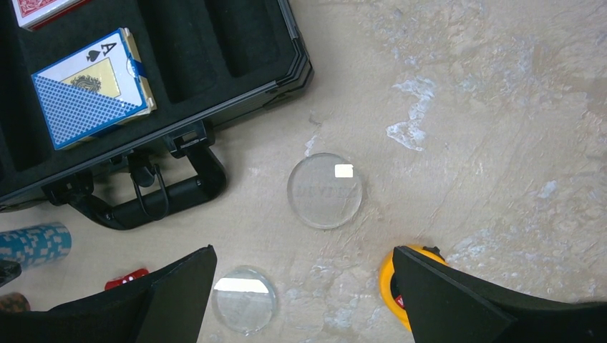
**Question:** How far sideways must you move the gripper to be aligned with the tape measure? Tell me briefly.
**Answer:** 6.4 centimeters to the right to line up with the tape measure.

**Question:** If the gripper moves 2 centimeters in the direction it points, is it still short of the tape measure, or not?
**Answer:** yes

